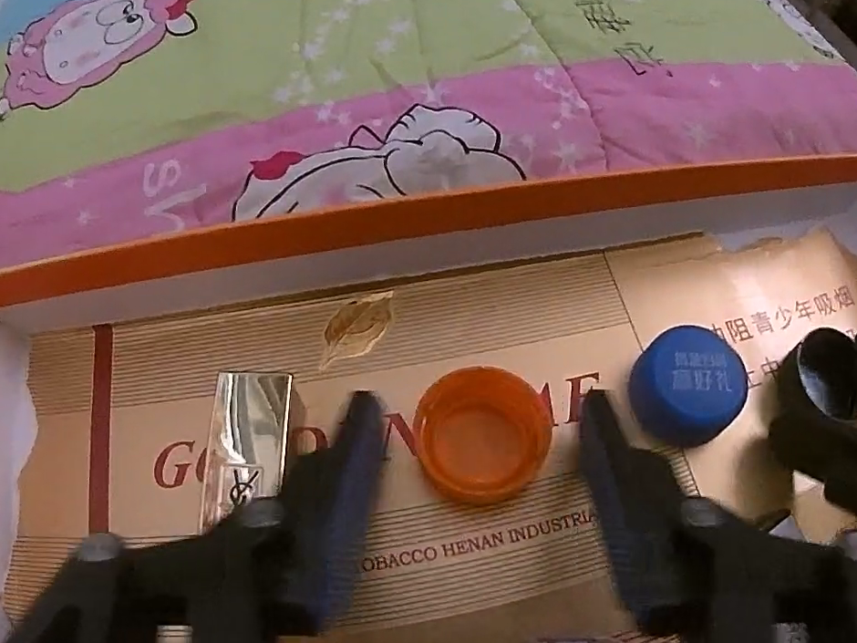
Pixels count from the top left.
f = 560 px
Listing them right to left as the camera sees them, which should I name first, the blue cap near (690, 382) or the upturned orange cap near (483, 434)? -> the blue cap
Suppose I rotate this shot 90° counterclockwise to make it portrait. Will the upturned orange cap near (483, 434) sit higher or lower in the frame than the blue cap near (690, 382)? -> lower
